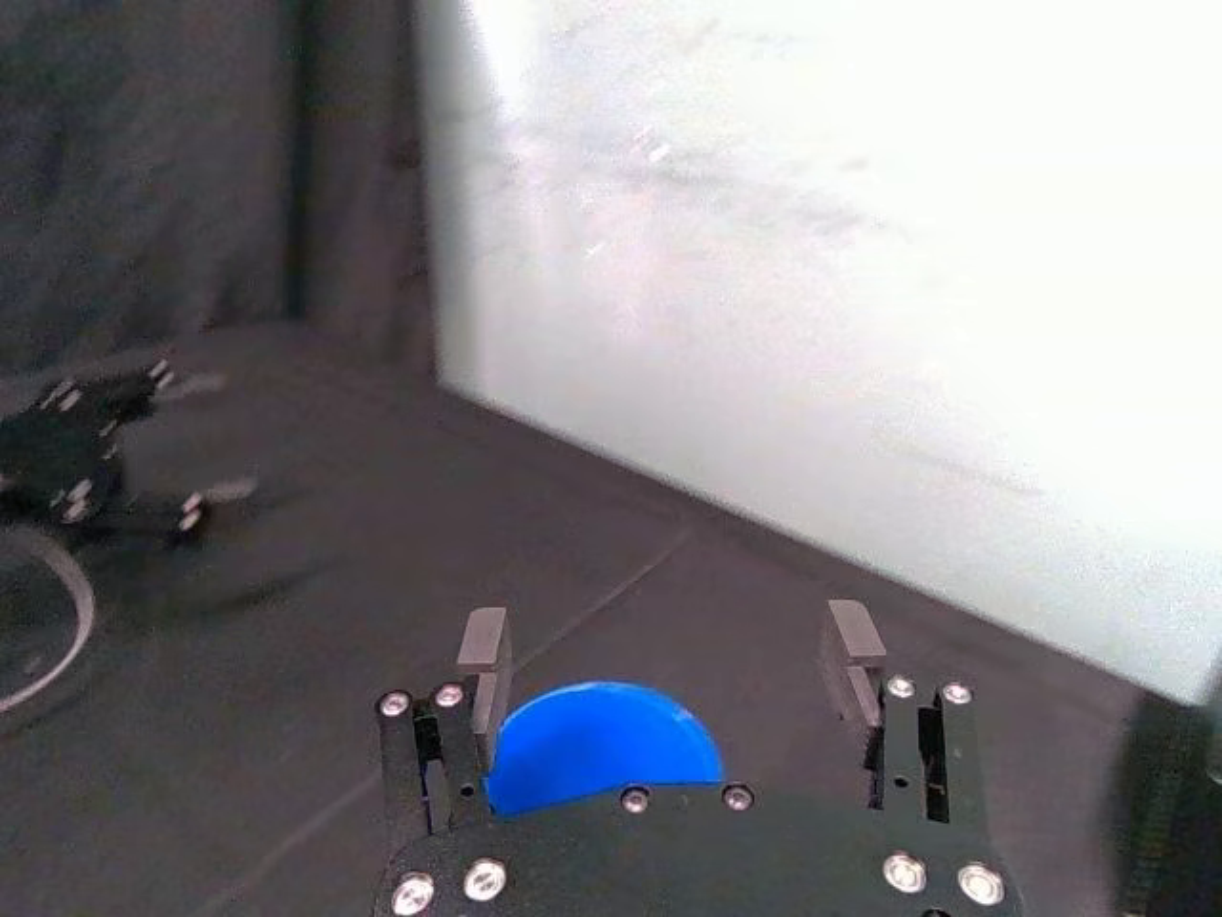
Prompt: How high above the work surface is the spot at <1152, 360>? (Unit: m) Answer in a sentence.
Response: It's 0.088 metres up.

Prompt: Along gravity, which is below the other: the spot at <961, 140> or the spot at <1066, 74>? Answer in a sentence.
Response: It's the spot at <961, 140>.

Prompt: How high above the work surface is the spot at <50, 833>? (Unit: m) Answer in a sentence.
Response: Its height is 0.000 metres.

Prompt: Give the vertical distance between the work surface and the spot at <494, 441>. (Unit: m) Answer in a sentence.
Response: Its height is 0.000 metres.

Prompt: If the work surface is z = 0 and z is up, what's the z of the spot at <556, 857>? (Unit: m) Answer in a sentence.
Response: Its height is 0.181 metres.

